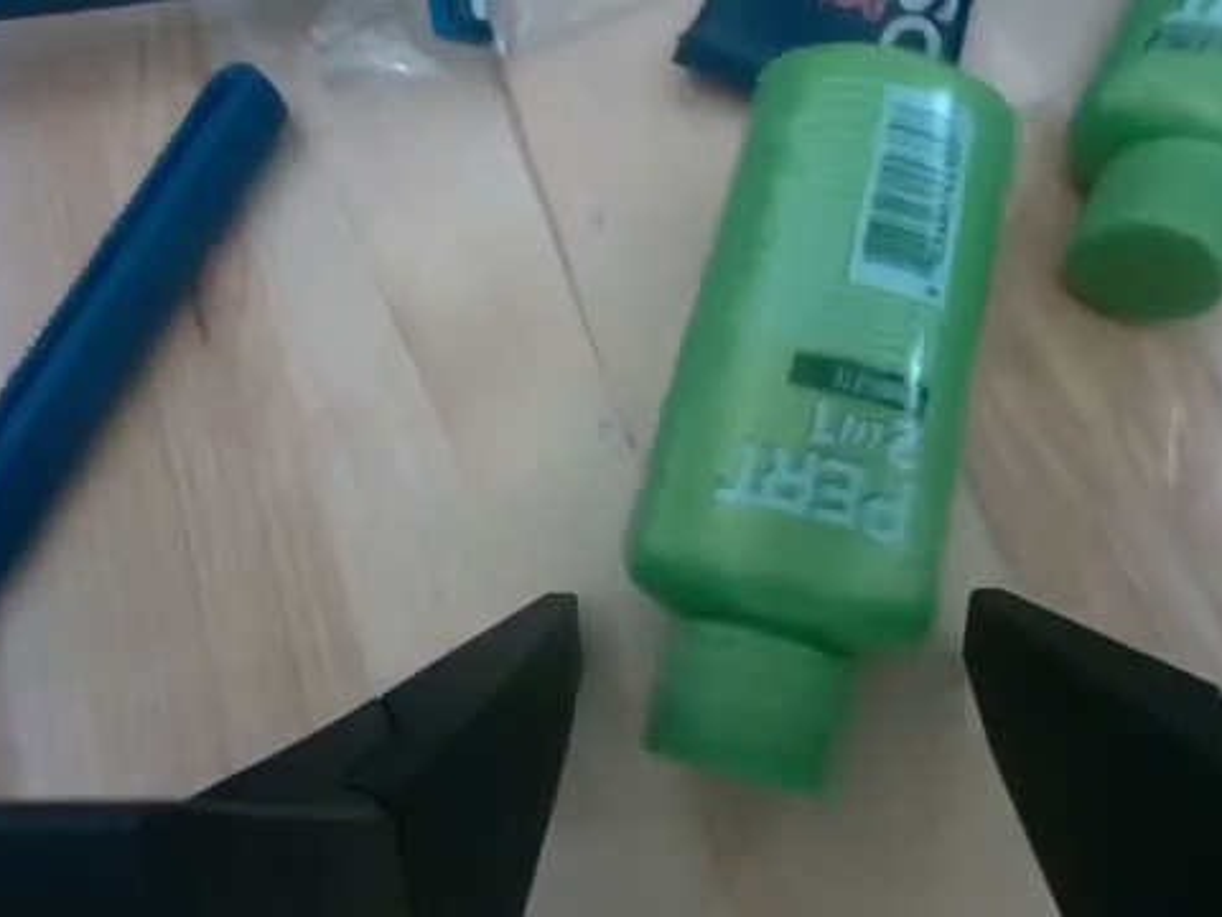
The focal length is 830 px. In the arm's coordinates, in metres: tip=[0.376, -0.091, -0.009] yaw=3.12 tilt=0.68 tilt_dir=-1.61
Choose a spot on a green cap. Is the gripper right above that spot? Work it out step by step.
Green cap: at (752, 701)
Spot straight below the gripper: (782, 610)
Error right in the image ≈ -0.006 m
Error up in the image ≈ -0.012 m
Image right, in the arm's axes = (cos(yaw), sin(yaw)) = (cos(3.12), sin(3.12)) = (-1.000, 0.022)
Image up, in the arm's axes = (-sin(yaw), cos(yaw)) = (-0.022, -1.000)
Move = error right * image right + error up * image up = -0.006 * (-1.000, 0.022) + (-0.012) * (-0.022, -1.000) = (0.006, 0.012) m
New position = tip + move = (0.376, -0.091) + (0.006, 0.012) = (0.382, -0.079) m
Length of the move = sqrt(0.006^2 + 0.012^2) = 0.013 m
Lined up (within 0.02 m)? 0.013 < 0.02, so yes
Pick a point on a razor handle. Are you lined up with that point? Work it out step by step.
Razor handle: at (77, 383)
Spot straight below the gripper: (782, 610)
Error right in the image ≈ -0.099 m
Error up in the image ≈ 0.031 m
Image right, in the arm's axes = (cos(yaw), sin(yaw)) = (cos(3.12), sin(3.12)) = (-1.000, 0.022)
Image up, in the arm's axes = (-sin(yaw), cos(yaw)) = (-0.022, -1.000)
Move = error right * image right + error up * image up = -0.099 * (-1.000, 0.022) + 0.031 * (-0.022, -1.000) = (0.098, -0.033) m
New position = tip + move = (0.376, -0.091) + (0.098, -0.033) = (0.474, -0.124) m
Length of the move = sqrt(0.098^2 + (-0.033)^2) = 0.103 m
Lined up (within 0.02 m)? 0.103 >= 0.02, so no
